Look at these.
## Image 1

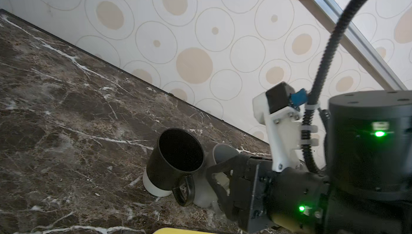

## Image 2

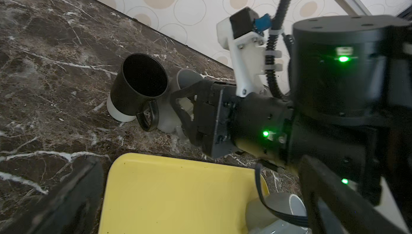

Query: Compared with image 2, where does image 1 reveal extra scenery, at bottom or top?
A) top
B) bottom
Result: A)
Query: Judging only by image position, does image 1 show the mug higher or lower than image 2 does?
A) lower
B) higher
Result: A)
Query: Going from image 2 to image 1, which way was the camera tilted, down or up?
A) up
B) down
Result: A)
